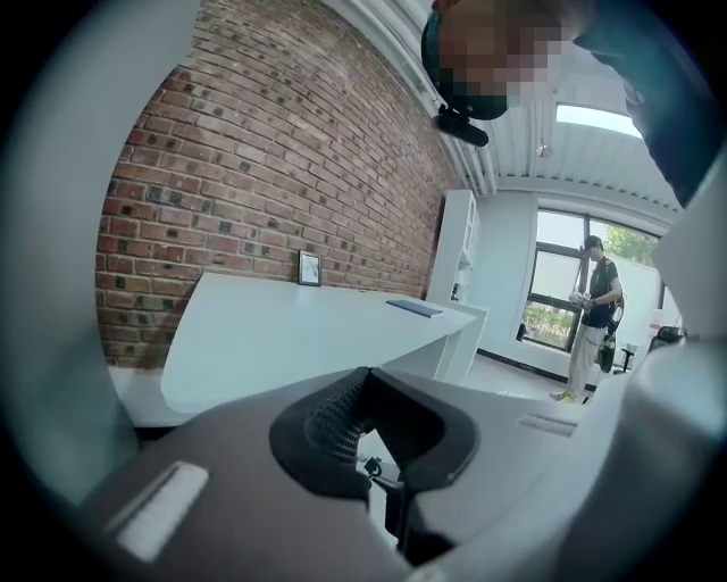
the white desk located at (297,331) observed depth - 26.1 cm.
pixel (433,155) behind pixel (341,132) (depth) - 69.8 cm.
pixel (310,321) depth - 32.3 cm.
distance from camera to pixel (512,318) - 206.8 cm.
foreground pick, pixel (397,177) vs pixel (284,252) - Pixel (284,252).
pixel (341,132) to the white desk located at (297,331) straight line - 94.8 cm.
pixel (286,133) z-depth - 52.4 cm.
